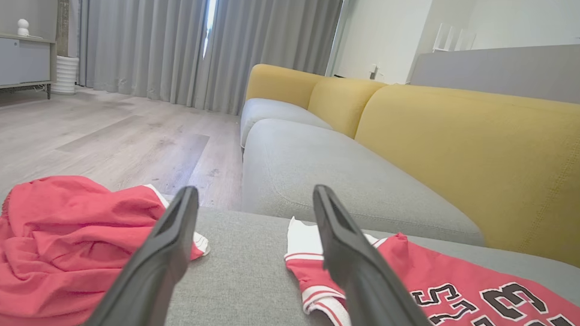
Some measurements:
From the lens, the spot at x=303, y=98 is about 2.8 meters away.
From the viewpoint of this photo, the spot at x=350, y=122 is 1.8 meters away.
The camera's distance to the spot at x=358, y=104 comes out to 1.8 meters.
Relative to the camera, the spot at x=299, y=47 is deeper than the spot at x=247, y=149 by 2.2 meters.
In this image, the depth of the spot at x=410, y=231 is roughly 0.7 meters.
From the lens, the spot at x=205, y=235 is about 0.4 meters away.
